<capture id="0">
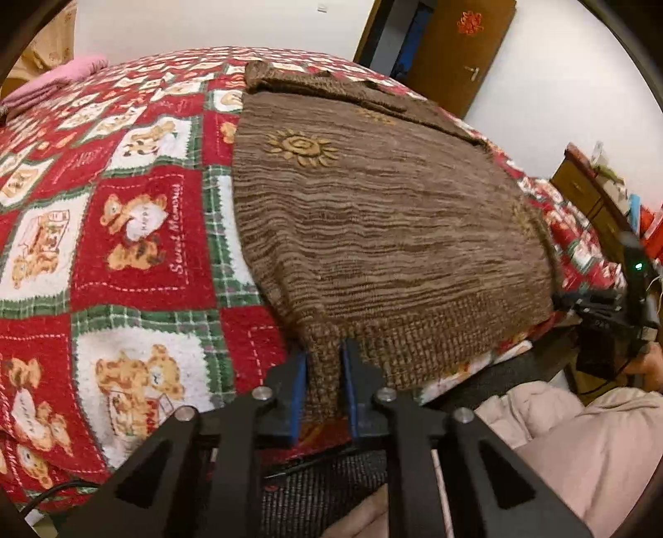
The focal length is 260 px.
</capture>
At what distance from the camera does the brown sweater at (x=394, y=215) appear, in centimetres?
Its depth is about 16.4 cm.
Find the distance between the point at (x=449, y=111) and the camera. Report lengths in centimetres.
182.5 cm or so.
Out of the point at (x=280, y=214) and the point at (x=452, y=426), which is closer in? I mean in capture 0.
The point at (x=452, y=426) is nearer the lens.
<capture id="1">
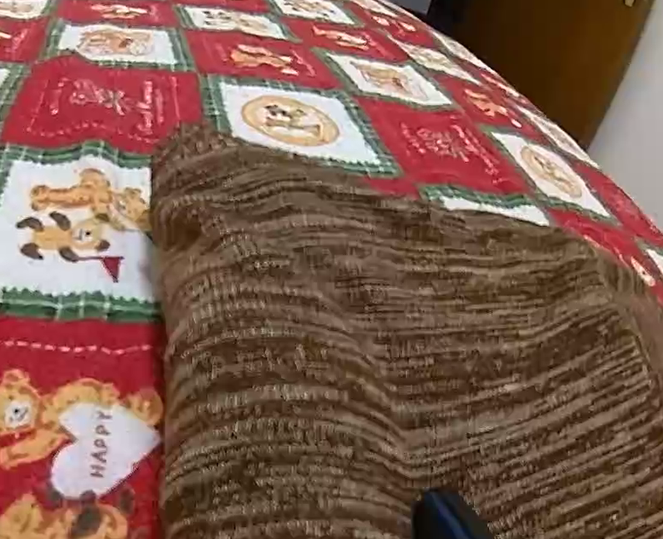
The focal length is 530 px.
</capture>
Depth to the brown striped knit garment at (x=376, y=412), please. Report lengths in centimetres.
About 10.8 cm.
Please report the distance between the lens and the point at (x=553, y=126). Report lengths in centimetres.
Around 47.1 cm.
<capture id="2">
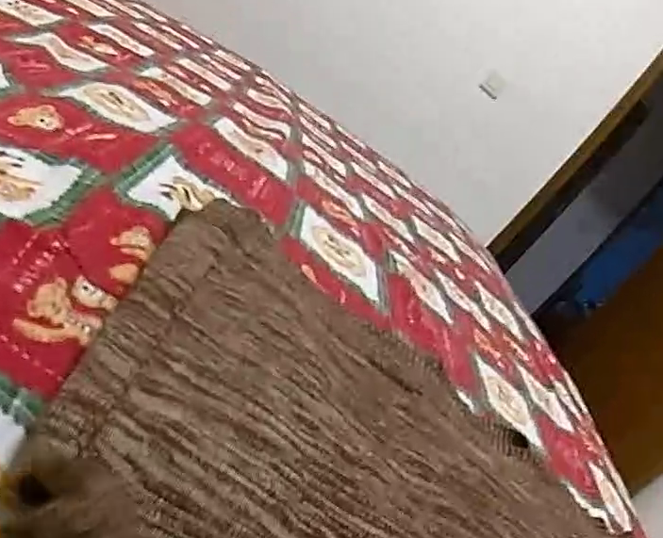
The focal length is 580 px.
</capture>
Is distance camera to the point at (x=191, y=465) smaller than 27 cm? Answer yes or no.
Yes.
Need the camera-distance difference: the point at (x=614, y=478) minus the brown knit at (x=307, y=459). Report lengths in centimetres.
That's about 42.0 cm.
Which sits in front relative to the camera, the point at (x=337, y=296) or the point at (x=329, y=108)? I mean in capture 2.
The point at (x=337, y=296), by the look of it.
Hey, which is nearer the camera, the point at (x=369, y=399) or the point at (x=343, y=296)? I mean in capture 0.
The point at (x=369, y=399), I think.
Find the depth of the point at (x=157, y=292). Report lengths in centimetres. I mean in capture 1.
15.1 cm.
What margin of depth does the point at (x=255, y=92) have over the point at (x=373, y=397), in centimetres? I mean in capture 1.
By about 17.3 cm.
